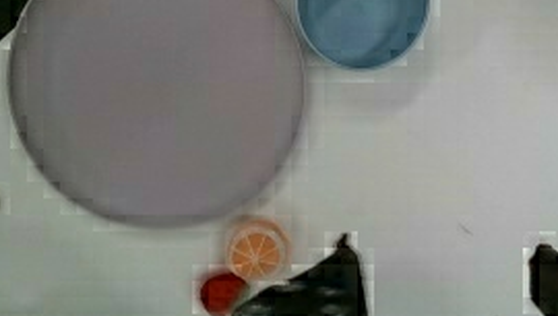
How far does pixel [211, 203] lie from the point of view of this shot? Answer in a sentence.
It's about 52.4 cm away.
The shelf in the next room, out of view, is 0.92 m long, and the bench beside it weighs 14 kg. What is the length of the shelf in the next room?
The shelf in the next room is 0.92 m long.
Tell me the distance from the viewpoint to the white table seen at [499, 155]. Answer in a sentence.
I'd estimate 51.2 cm.
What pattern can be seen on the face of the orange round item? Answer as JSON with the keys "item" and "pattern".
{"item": "orange citrus slice", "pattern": "pale lines radiating from the centre, dividing it into wedge-shaped segments"}
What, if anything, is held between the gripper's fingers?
Nothing appears to be held between the gripper's fingers.
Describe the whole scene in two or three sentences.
A pale surface is seen from above, with a large round greyish plate at the upper left and a blue round container beside it at the top. Below the plate are an orange citrus slice and a small red object. Dark, black shapes that look like parts of a gripper reach in from the bottom and right edges.
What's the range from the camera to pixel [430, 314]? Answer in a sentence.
Its depth is about 51.2 cm.
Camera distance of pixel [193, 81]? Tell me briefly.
52.5 cm.
